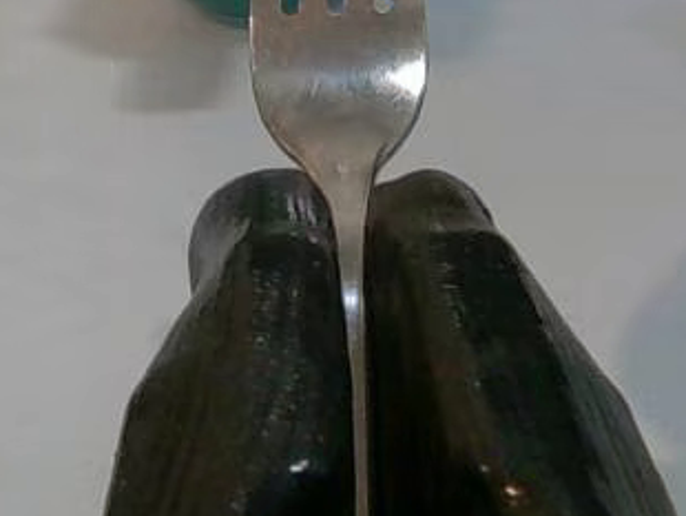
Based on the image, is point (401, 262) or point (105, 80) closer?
point (401, 262)

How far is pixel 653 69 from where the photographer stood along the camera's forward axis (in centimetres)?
23.7

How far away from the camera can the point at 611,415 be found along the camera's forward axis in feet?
0.22

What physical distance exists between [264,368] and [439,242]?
0.068 ft

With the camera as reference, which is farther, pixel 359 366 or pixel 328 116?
pixel 328 116

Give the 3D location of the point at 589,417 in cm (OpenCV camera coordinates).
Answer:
(1.7, 1.1, 6.5)

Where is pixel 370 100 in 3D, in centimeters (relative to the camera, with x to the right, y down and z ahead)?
(0.3, -1.9, 10.9)

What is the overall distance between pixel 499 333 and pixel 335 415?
14 mm

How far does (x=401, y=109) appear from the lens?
10.9cm

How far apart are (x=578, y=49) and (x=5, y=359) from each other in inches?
6.60

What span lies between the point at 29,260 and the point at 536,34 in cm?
15.1

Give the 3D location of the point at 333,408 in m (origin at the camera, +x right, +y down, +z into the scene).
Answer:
(-0.001, 0.010, 0.065)

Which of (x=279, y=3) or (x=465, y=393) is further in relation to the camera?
(x=279, y=3)

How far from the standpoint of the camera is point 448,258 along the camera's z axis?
7.5cm

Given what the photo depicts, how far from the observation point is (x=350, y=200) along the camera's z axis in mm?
104

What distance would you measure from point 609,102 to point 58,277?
14.0 centimetres

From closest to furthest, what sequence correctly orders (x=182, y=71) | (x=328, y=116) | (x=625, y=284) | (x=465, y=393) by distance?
(x=465, y=393)
(x=328, y=116)
(x=625, y=284)
(x=182, y=71)

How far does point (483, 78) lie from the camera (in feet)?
0.80

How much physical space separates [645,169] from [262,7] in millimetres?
124

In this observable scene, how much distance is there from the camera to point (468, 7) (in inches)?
10.73

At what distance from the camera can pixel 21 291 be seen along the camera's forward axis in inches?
7.84

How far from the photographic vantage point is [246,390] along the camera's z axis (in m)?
0.06

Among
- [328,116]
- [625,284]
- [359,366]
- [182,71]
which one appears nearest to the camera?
[359,366]
